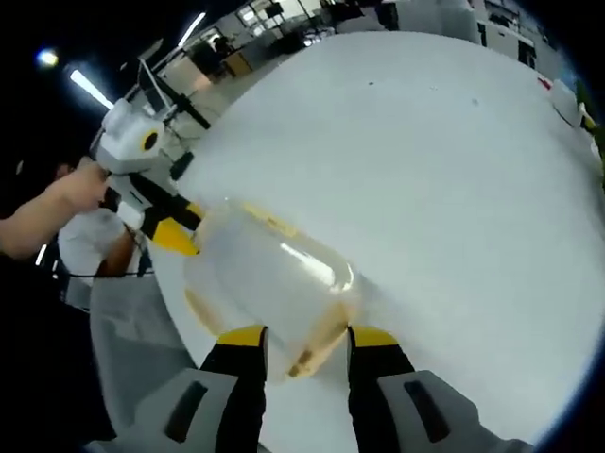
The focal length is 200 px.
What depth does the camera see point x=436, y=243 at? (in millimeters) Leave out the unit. 168
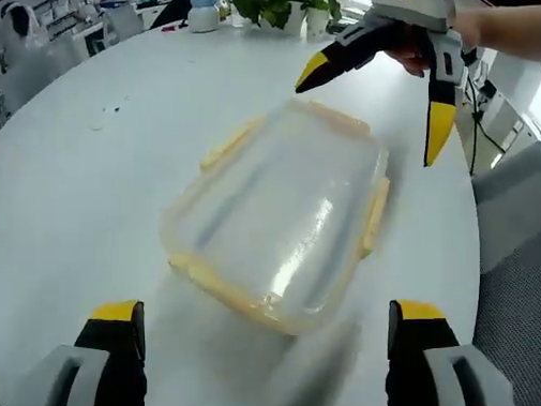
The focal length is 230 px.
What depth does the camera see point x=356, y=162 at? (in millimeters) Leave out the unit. 257
